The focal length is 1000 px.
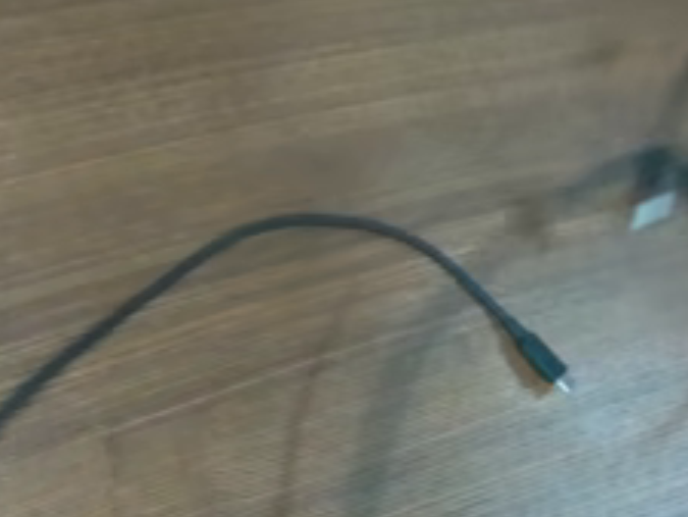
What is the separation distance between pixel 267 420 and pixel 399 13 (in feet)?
0.708

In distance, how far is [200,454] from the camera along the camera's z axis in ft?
1.267

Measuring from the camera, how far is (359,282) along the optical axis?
0.439m

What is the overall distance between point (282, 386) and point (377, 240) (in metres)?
0.083

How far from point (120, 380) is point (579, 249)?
0.761ft

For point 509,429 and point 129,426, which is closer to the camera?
point 129,426

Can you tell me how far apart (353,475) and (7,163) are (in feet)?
0.627

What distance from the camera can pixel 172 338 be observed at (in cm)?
39.8

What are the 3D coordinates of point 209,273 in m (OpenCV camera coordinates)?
(-0.057, 0.007, 0.414)

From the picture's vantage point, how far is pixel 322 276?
433mm

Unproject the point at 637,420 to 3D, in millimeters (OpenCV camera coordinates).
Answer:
(132, 75, 472)

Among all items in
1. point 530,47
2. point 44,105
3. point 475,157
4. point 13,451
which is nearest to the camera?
point 13,451

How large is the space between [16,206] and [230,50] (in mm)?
126

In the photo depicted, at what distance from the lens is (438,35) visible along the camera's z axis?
50.2 centimetres

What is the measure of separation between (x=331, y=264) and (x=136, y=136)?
3.99 inches

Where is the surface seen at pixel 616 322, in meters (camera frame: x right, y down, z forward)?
(0.126, 0.031, 0.486)

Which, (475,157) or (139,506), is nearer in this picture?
(139,506)

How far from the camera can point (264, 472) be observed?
0.394 meters

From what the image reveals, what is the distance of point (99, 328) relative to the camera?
0.387 m

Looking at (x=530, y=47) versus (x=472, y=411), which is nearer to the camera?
(x=472, y=411)

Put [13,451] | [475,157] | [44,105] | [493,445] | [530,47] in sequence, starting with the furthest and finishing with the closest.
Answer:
[530,47]
[475,157]
[493,445]
[44,105]
[13,451]

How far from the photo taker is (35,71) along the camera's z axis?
0.413m

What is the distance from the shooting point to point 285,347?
1.364 ft
